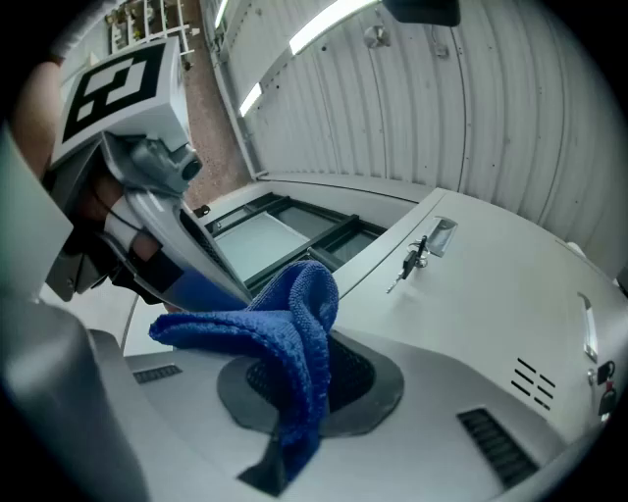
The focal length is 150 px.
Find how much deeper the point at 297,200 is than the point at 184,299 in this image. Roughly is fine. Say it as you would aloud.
two thousand five hundred eighty-one millimetres
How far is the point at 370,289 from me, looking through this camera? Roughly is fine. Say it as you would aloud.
one hundred forty-eight millimetres
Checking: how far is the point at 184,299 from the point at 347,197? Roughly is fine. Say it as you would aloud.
one thousand seven hundred eighty-nine millimetres
